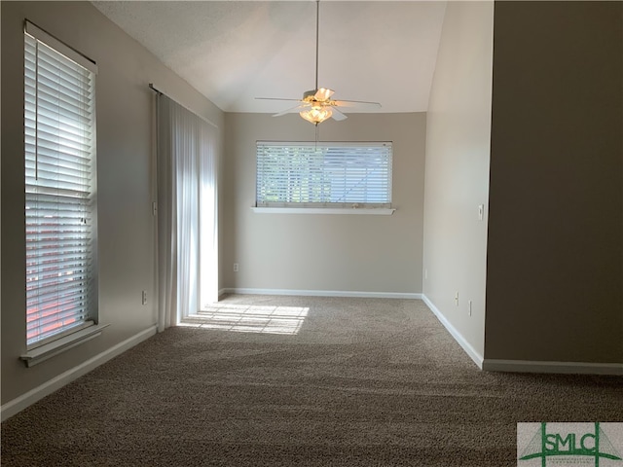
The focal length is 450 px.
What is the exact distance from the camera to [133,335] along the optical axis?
3.79m

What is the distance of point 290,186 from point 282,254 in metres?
0.97

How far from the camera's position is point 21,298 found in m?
2.48

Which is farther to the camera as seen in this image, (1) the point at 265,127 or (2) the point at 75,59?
(1) the point at 265,127

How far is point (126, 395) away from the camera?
8.87ft

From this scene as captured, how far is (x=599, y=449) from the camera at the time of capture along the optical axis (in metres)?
2.16

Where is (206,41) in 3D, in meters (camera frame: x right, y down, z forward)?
(-1.01, -1.85, 4.32)

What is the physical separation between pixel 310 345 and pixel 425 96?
3780mm

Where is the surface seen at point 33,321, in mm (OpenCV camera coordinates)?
(-1633, 518, 2635)

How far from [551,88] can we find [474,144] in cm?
65

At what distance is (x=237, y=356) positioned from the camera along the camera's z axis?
3.51 meters

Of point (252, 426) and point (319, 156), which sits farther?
point (319, 156)

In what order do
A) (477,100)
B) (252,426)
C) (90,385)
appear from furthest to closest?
(477,100)
(90,385)
(252,426)

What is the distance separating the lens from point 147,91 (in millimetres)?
3967

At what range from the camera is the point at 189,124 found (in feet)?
15.6

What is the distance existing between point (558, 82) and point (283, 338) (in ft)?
9.74

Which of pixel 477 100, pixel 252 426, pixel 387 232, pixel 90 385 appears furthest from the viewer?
pixel 387 232

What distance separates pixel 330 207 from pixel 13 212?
4.30m

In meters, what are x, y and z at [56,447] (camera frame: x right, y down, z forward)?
(-1.19, 1.00, 2.10)

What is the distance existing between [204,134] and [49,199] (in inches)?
106

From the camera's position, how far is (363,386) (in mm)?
2906

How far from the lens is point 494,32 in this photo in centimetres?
317

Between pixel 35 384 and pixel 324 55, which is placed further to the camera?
pixel 324 55
